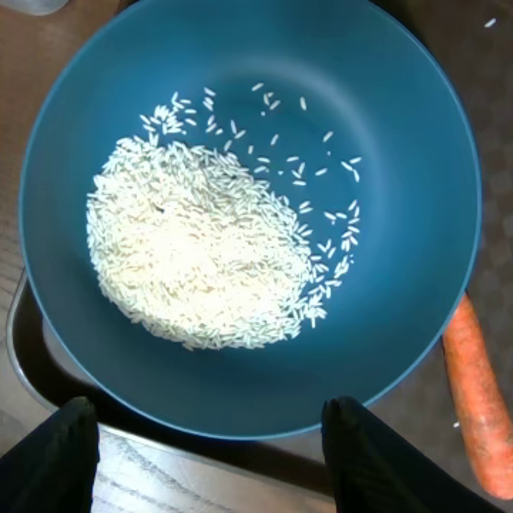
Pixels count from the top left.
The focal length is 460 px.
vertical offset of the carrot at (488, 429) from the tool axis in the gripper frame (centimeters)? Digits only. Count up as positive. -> -12
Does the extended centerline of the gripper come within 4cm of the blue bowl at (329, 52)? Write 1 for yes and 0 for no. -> 0
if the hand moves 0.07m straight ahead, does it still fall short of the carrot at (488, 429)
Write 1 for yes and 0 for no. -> 1
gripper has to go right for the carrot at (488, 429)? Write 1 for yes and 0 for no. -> 1
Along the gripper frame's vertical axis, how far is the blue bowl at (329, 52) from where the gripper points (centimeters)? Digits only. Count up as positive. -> 6
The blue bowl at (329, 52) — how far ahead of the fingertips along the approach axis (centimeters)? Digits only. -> 16
